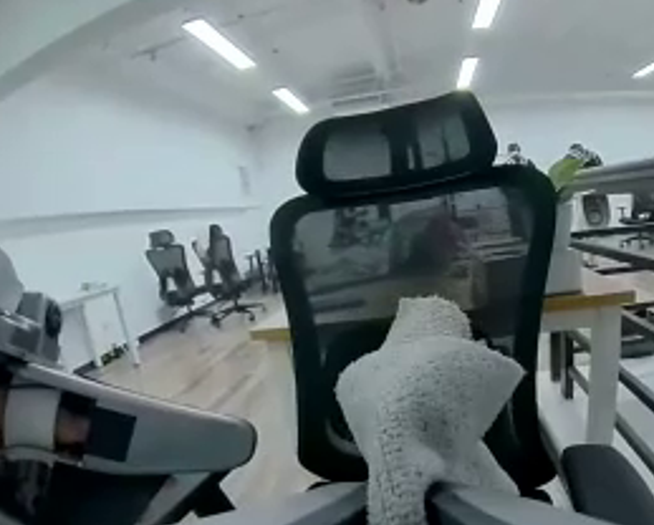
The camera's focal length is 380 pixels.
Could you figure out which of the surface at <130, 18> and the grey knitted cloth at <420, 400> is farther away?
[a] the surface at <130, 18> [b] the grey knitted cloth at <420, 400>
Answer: [a]
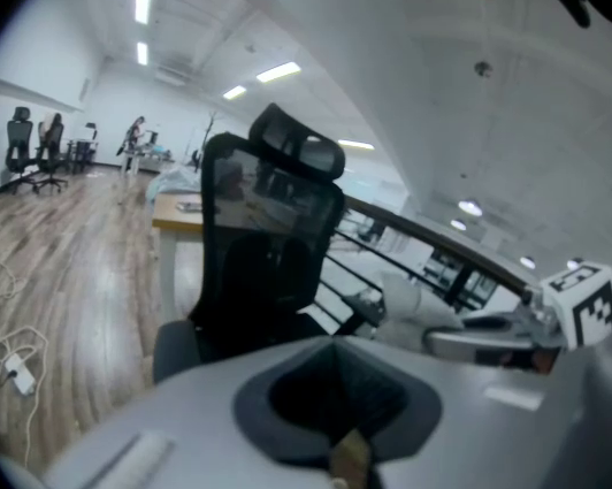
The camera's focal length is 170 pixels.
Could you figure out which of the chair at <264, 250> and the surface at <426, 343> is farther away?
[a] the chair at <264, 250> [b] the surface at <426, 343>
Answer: [a]
